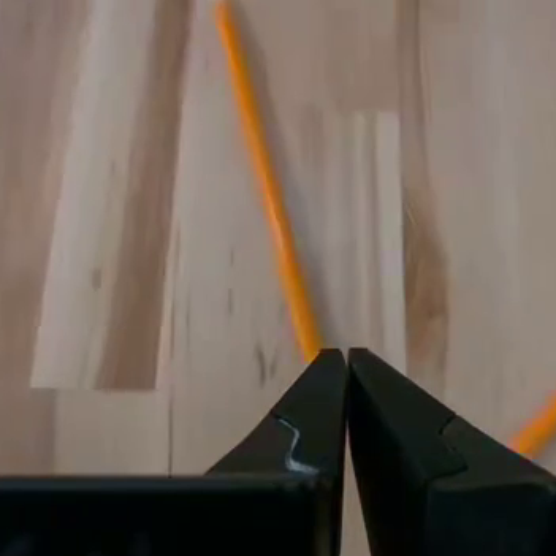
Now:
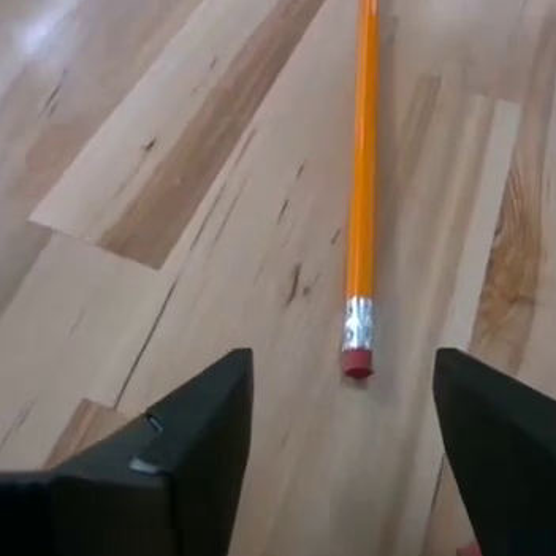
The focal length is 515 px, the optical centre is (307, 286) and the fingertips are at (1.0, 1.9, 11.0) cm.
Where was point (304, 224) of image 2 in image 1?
[251, 306]
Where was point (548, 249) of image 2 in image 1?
[447, 254]
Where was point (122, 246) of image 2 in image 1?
[116, 379]
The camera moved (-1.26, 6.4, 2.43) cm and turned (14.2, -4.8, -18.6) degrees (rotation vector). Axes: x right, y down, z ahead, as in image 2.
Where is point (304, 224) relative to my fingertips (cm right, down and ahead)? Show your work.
Same point in image 1: (251, 306)
Lens distortion: small
Without the rotation = (251, 306) rotated by (-14.2, 4.8, 18.6) degrees = (268, 422)
Parallax in y = 422 − 224 = 198 px
Pixels from centre = 422 − 286 = 136 px
Depth = (focal length × move down − pixels from centre × move ahead) / parallax = (515 × 6.4 − 136 × 2.43) / 198 = (3296 − 330.48) / 198 = 2965.52 / 198 = 15.0 cm
Right of the camera = (x − centre x) × depth / focal length = (304 − 307) × 15.0 / 515 = -0.1 cm
Down from the camera = (y − centre y) × depth / focal length = (224 − 286) × 15.0 / 515 = -1.8 cm
From the fingertips = (right, down, depth) − fingertips = (-0.1, -1.8, 15.0) − (1.0, 1.9, 11.0) = (-1.1, -3.7, 4.0) cm
Between the fingers? no
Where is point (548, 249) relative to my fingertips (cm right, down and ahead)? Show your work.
Same point in image 1: (447, 254)
Lens distortion: small
Without the rotation = (447, 254) rotated by (-14.2, 4.8, 18.6) degrees = (480, 438)
Parallax in y = 438 − 249 = 189 px
Pixels from centre = 438 − 286 = 152 px
Depth = (focal length × move down − pixels from centre × move ahead) / parallax = (515 × 6.4 − 152 × 2.43) / 189 = (3296 − 369.36) / 189 = 2926.64 / 189 = 15.5 cm
Right of the camera = (x − centre x) × depth / focal length = (548 − 307) × 15.5 / 515 = 7.3 cm
Down from the camera = (y − centre y) × depth / focal length = (249 − 286) × 15.5 / 515 = -1.1 cm
From the fingertips = (right, down, depth) − fingertips = (7.3, -1.1, 15.5) − (1.0, 1.9, 11.0) = (6.3, -3.0, 4.5) cm
Between the fingers? no
